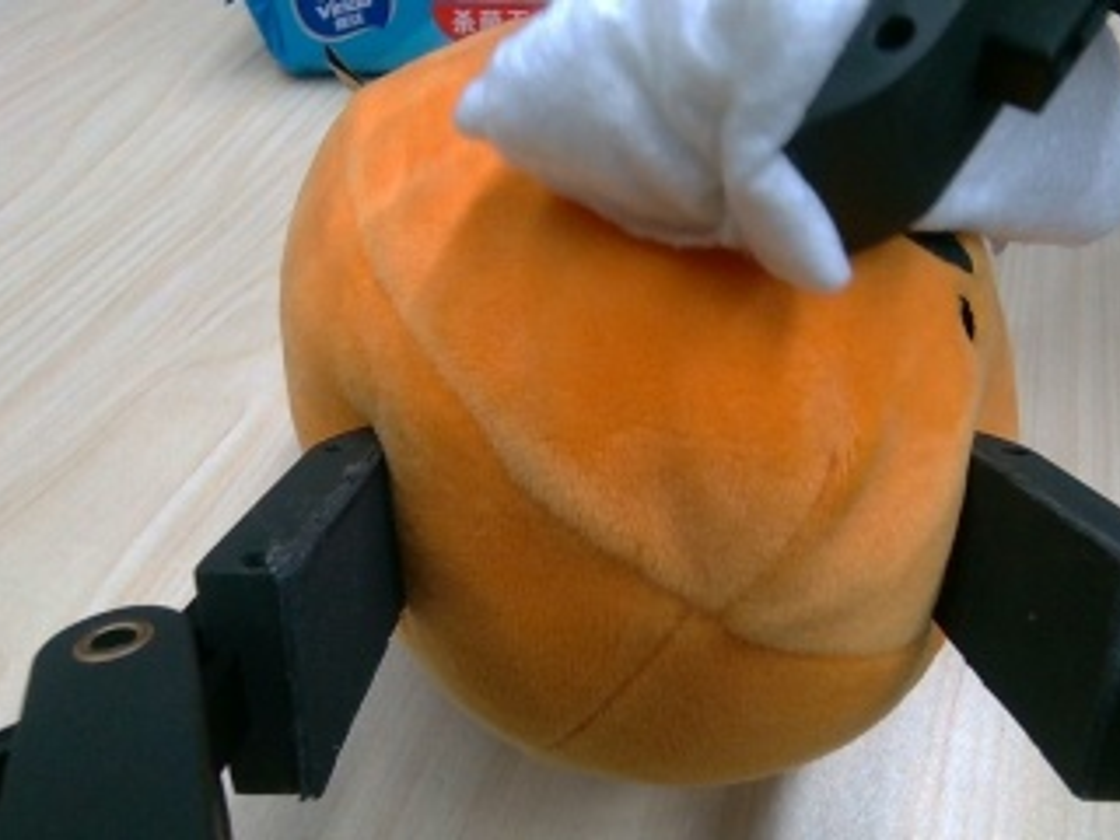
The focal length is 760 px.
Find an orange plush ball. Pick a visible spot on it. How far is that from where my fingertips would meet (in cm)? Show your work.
Where the fingertips would meet: pixel (659, 470), depth ≈ 11.4 cm
Orange plush ball: pixel (673, 428), depth ≈ 7.7 cm
Forward = object depth - fingertip depth = 7.7 - 11.4 = -3.7 cm
Right of the fingertips ≈ -0.2 cm
Down from the fingertips ≈ -0.7 cm
Distance = sqrt(forward^2 + right^2 + down^2) = sqrt((-3.7)^2 + (-0.2)^2 + (-0.7)^2) = 3.8 cm
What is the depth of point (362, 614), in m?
0.077
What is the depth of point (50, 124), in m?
0.270
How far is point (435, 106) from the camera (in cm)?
8.1
